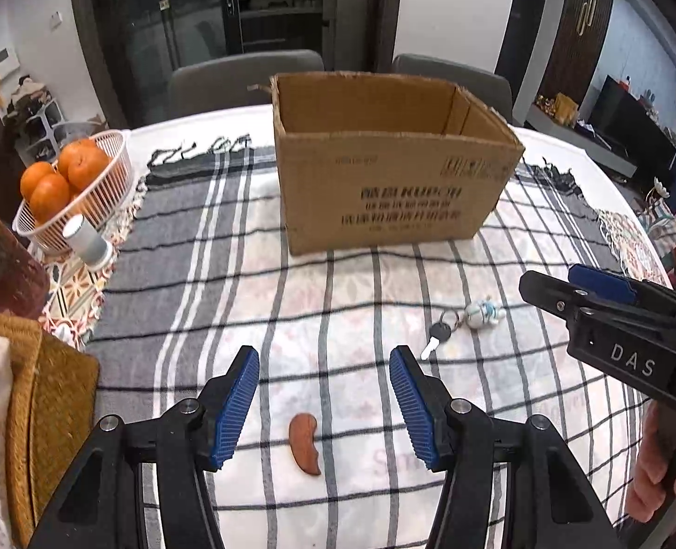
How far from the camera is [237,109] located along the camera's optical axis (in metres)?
0.521

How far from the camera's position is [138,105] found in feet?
3.737

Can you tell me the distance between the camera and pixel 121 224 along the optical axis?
324 mm

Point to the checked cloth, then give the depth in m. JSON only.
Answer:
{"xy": [216, 298], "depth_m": 0.276}

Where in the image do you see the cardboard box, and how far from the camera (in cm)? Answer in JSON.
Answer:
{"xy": [388, 182], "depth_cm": 23.5}

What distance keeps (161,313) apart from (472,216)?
0.359 meters

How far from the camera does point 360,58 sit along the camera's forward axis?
1.248m

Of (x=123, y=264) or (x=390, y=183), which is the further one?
(x=123, y=264)

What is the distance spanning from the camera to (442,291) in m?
0.296

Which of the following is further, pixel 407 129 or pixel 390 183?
pixel 407 129

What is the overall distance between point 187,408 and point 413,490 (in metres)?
0.220

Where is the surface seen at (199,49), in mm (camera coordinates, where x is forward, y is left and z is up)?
(983, 681, 1148)

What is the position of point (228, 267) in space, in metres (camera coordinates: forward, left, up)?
(0.297, 0.119, 0.008)

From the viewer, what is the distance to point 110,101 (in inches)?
38.90

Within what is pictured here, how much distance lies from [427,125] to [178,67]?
147.3 centimetres

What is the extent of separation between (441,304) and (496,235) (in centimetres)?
15.1

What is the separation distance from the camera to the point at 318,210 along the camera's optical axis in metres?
0.253

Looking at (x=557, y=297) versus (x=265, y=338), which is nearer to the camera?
(x=557, y=297)

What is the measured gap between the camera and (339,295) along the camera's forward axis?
0.287 metres
